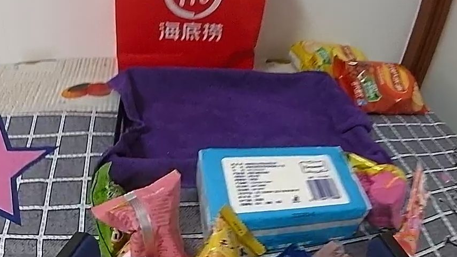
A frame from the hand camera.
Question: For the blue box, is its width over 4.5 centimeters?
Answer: yes

